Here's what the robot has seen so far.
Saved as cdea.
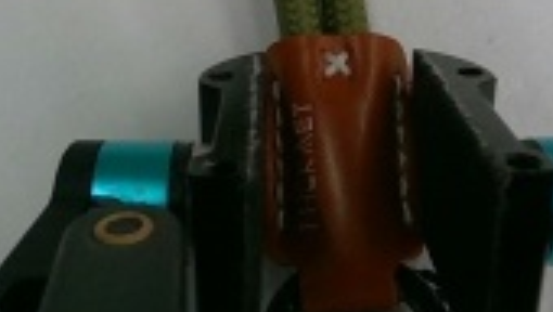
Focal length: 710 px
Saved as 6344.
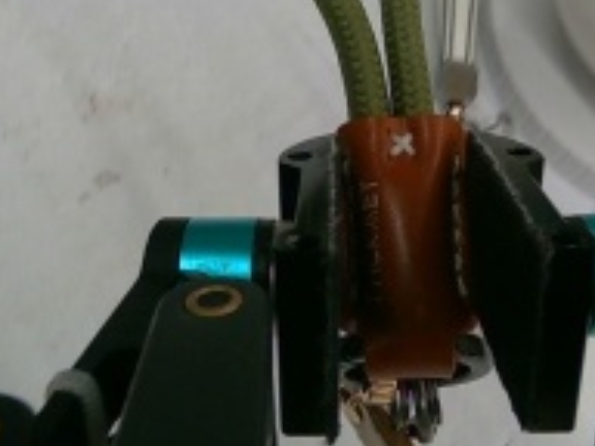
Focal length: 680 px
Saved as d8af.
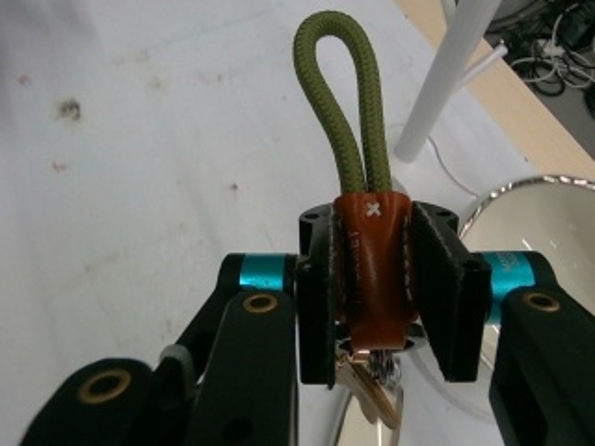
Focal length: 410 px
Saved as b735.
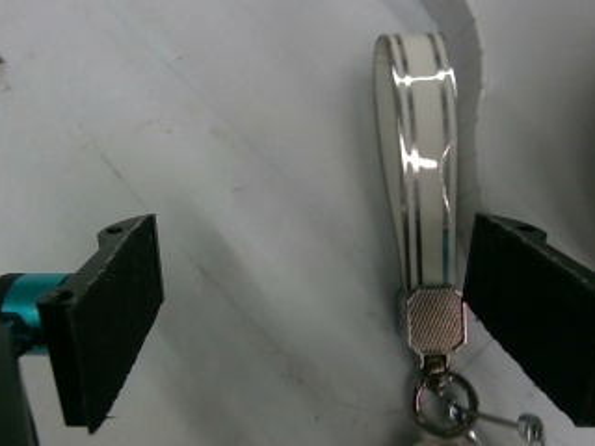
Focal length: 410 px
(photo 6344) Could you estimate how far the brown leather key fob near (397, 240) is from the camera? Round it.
Approximately 9 cm.
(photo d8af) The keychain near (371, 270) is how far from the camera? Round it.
Approximately 9 cm.
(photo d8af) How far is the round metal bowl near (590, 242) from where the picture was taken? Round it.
Approximately 24 cm.
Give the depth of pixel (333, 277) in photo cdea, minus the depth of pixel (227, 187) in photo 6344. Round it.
-16 cm.
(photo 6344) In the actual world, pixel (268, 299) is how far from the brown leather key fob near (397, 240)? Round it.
Approximately 3 cm.
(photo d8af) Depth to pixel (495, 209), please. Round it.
Approximately 25 cm.
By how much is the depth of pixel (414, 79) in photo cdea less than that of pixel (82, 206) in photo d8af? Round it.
22 cm.
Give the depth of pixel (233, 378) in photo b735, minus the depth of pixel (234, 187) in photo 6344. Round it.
-14 cm.
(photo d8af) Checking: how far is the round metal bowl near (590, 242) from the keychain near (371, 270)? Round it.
Approximately 22 cm.
